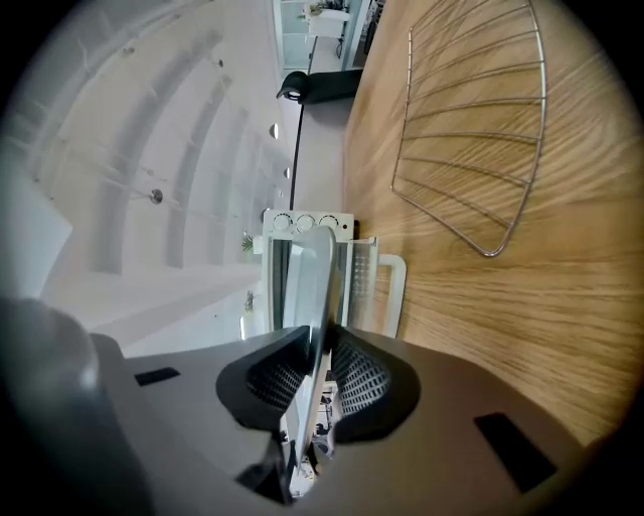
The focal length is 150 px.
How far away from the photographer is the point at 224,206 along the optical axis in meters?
3.81

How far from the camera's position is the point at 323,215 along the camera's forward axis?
0.40 metres

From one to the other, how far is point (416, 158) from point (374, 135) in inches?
8.06

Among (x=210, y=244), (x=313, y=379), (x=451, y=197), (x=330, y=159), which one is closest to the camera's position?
(x=313, y=379)

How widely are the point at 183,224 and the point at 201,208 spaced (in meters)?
0.67

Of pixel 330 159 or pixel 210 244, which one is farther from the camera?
pixel 210 244

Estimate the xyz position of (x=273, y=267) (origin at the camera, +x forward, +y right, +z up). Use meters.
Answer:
(0.411, -0.138, -0.038)

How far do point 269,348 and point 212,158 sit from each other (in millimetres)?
4782

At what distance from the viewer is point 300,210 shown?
68.5 centimetres

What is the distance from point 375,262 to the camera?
196mm

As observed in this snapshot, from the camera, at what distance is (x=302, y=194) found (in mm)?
687

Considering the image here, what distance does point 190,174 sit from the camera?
2476mm

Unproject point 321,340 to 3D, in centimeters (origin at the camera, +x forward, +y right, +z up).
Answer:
(9.6, -0.1, -5.9)

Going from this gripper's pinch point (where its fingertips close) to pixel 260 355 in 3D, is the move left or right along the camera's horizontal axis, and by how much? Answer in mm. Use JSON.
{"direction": "left", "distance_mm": 23}

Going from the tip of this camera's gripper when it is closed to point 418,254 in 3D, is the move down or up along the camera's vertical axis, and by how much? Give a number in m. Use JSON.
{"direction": "up", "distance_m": 0.052}

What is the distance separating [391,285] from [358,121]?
21.50 inches

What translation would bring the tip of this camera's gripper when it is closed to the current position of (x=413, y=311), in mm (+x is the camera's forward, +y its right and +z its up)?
(69, 126, -23)

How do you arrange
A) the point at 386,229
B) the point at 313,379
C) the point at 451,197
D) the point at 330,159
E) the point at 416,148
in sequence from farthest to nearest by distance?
the point at 330,159 > the point at 386,229 > the point at 416,148 > the point at 451,197 > the point at 313,379

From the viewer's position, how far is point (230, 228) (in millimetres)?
4156

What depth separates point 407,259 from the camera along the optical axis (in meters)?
0.20

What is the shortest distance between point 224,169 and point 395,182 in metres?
4.99

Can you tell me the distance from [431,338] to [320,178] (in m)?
0.73

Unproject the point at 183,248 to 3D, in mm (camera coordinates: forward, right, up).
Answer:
(2542, -2929, 112)

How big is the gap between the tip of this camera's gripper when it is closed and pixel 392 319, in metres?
0.15

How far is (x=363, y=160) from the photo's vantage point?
38.9 cm

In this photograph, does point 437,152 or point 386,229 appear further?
point 386,229

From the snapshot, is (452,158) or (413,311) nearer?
(452,158)
